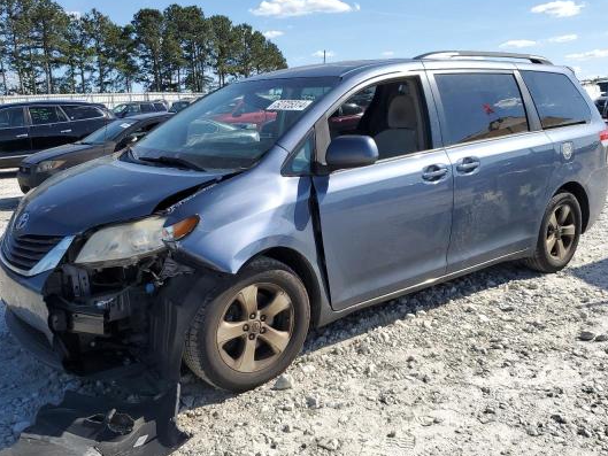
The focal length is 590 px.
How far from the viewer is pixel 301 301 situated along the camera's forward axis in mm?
3301

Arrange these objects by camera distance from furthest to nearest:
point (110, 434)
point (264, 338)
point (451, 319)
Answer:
point (451, 319)
point (264, 338)
point (110, 434)

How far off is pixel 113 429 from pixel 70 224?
1.03m

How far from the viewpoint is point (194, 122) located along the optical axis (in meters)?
4.09

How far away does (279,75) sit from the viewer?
4.22 m

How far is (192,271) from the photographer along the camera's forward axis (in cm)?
297

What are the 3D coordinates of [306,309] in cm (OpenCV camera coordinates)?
(1, 46, 334)

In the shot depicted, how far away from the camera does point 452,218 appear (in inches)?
157

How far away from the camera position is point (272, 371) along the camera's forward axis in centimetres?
330

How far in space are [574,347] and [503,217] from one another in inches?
41.9

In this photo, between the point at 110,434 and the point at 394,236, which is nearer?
the point at 110,434

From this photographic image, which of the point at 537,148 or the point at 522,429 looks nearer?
the point at 522,429

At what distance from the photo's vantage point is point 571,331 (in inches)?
158

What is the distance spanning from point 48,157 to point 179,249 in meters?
7.32

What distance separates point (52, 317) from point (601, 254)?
16.5 feet

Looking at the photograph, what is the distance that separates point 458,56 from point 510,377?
7.93 ft

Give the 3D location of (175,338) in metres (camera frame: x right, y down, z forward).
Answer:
(-0.63, 0.54, 2.87)

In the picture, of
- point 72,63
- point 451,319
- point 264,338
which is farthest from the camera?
point 72,63

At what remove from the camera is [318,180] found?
3.38 meters

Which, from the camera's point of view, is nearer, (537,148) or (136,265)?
(136,265)

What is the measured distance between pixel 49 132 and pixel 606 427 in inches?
488

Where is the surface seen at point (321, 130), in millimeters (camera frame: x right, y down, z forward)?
(102, -578, 3467)

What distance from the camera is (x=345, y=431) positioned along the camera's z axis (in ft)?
9.63
